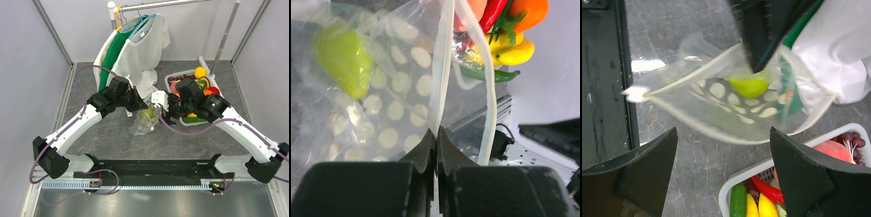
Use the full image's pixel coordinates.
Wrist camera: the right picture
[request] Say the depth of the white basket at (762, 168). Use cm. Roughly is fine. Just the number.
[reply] 32
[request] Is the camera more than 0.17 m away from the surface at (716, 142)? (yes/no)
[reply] yes
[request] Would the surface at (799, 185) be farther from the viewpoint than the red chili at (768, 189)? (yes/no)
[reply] no
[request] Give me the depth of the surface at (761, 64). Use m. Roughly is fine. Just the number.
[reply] 0.18
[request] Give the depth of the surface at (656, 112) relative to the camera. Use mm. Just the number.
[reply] 384
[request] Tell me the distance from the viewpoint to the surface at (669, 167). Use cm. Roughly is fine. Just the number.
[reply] 13
